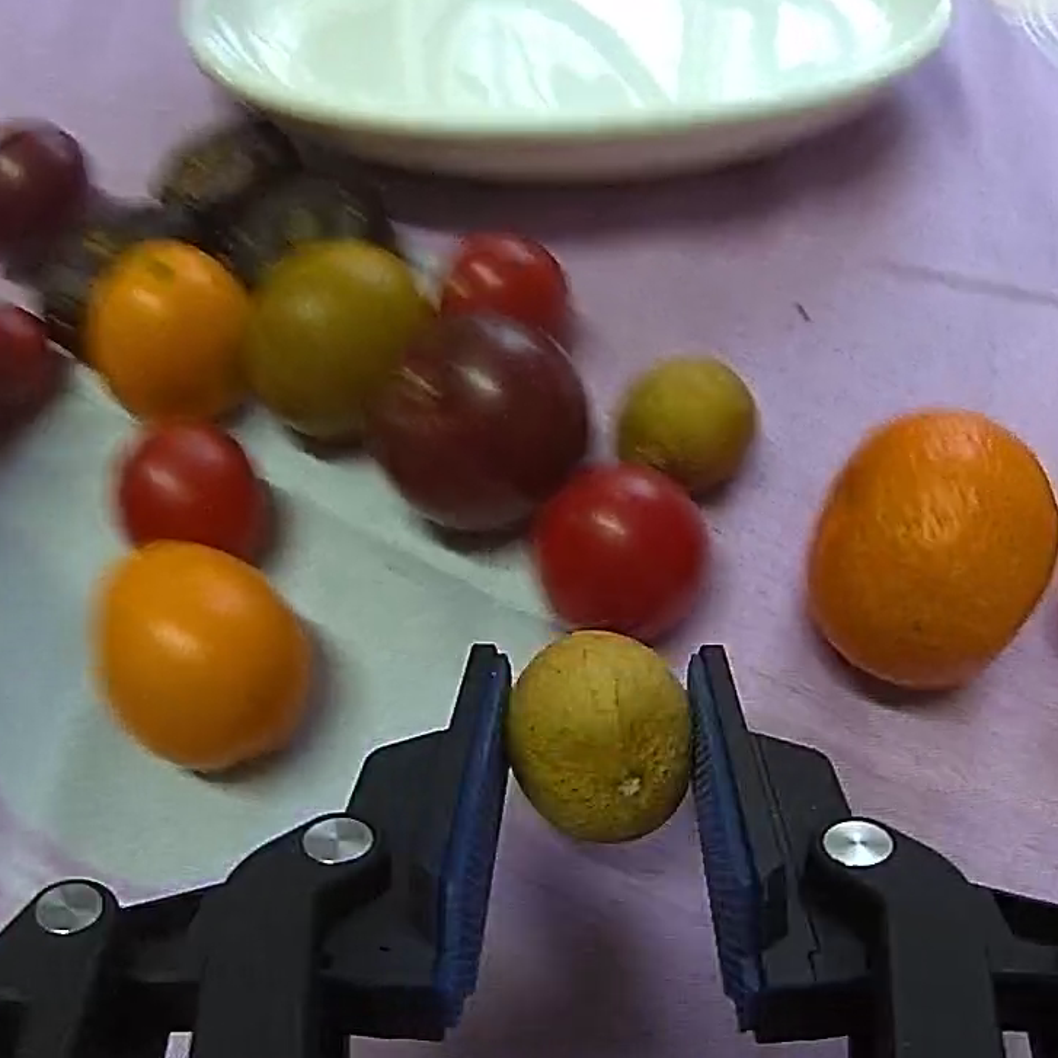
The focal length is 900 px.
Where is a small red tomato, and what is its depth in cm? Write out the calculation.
Position in the image: (623, 536)
Edge pixels: (533, 534), (705, 563)
Span in the image = √((705 − 533)² + (563 − 534)²) = 174 px
True span ≈ 2.8 cm
Depth = focal length × true span ÷ span in the image = 900 × 2.8 ÷ 174 = 14.5 cm
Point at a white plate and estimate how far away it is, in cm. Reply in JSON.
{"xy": [510, 10], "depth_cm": 28.9}
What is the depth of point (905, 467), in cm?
13.2
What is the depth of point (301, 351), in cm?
16.2
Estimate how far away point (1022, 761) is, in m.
0.136
